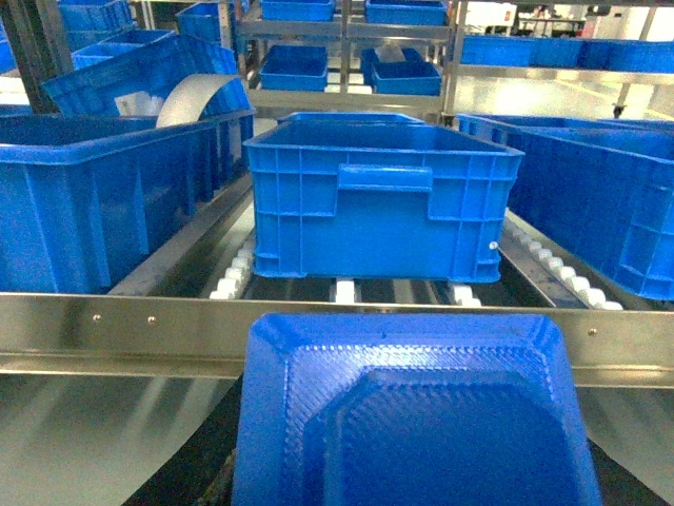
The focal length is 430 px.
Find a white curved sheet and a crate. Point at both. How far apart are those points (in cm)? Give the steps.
White curved sheet: at (196, 100), depth ≈ 77.1 cm
Crate: at (380, 205), depth ≈ 48.4 cm
Gap across the image ≈ 39.0 cm
Depth gap = 77.1 - 48.4 = 28.7 cm
Straight-line distance = √(gap across the image² + depth gap²) = √(39.0² + 28.7²) = 48.4 cm
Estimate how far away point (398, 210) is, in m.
0.49
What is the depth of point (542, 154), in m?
0.74
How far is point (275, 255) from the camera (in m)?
0.51
